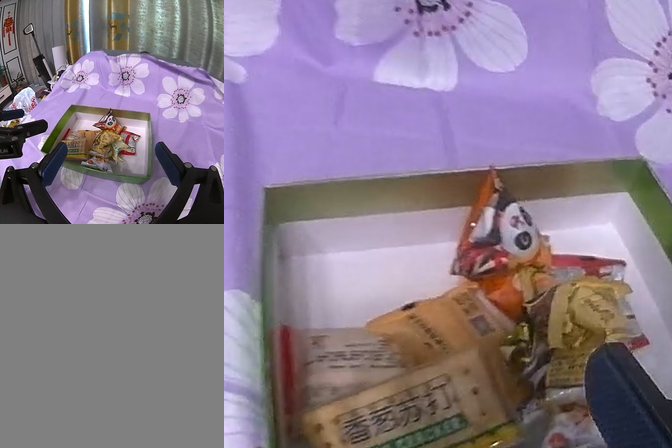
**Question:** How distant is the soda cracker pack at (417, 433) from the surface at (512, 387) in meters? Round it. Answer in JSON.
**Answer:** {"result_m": 0.05}

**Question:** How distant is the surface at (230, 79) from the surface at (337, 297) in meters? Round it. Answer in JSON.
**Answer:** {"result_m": 0.27}

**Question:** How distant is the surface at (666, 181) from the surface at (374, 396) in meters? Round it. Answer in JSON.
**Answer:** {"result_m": 0.34}

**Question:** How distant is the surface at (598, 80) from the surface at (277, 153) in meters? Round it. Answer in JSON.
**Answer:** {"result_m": 0.34}

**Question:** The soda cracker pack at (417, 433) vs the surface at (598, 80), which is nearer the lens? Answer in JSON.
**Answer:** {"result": "soda cracker pack at (417, 433)"}

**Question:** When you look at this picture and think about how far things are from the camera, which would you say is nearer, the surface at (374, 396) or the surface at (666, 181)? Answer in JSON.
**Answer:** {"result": "surface at (374, 396)"}

